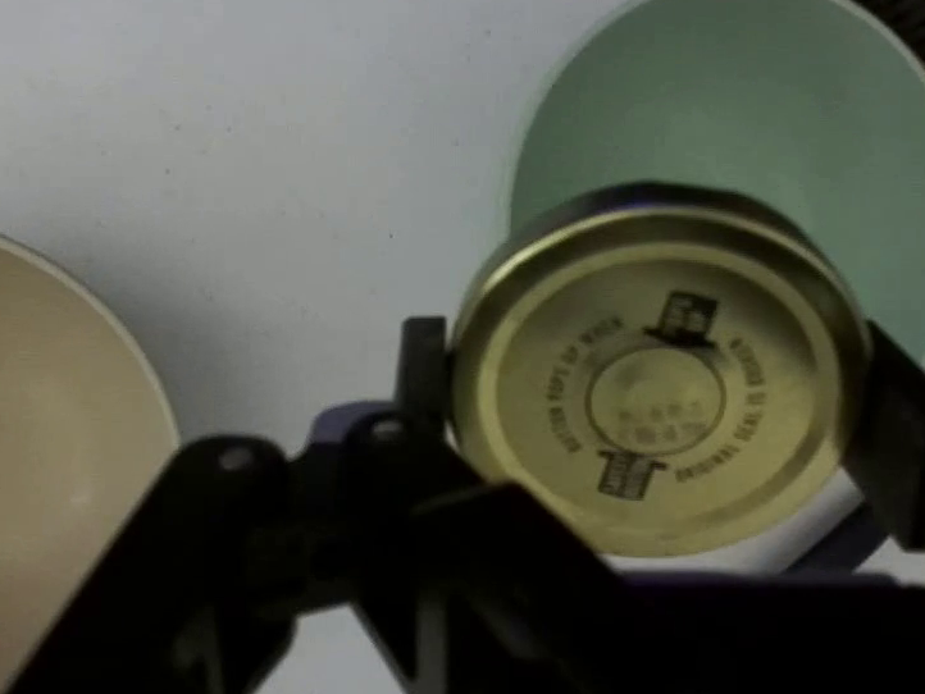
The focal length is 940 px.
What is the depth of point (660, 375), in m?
0.15
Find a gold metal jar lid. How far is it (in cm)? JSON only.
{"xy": [660, 333], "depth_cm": 14.3}
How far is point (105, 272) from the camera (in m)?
0.31
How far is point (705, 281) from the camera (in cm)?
13.9
